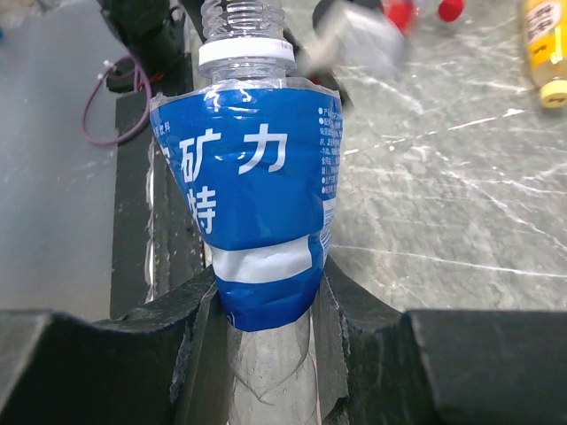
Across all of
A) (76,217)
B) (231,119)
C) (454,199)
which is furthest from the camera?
(76,217)

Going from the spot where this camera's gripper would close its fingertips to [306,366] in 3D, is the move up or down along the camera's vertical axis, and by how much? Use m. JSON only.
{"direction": "down", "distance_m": 0.027}

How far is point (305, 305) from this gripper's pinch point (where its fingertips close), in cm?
5.3

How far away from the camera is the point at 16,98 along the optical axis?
1.970 feet

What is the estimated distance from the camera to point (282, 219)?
3.52 inches

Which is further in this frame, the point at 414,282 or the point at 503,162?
the point at 503,162

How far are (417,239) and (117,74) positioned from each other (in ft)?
1.757

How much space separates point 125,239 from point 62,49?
1.468ft

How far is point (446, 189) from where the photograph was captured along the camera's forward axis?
1.338 feet

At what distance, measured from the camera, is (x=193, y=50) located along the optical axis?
584 mm

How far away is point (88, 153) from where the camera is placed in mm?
517

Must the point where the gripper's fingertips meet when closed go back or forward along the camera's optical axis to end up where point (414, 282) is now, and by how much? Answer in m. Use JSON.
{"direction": "forward", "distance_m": 0.218}

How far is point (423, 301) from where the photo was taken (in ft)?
1.176

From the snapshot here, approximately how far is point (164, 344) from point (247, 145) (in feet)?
0.161

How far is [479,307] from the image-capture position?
1.139ft

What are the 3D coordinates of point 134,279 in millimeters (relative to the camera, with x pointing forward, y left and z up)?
(415, 187, -82)

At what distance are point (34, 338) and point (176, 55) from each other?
611 mm

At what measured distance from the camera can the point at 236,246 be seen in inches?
3.48

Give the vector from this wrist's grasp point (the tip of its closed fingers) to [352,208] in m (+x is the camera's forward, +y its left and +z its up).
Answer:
(0.267, -0.079, 0.021)

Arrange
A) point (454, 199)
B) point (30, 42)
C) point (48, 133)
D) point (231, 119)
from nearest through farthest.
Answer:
point (231, 119) → point (454, 199) → point (48, 133) → point (30, 42)

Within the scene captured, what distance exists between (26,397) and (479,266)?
1.319 ft

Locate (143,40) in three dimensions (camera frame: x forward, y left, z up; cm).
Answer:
(50.5, 21.4, 25.0)

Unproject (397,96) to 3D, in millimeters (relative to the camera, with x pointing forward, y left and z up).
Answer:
(478, -148, 157)

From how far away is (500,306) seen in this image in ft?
1.131

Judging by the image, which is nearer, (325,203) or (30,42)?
(325,203)

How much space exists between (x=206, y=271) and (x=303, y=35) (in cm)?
54.5

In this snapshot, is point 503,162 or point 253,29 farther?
point 503,162
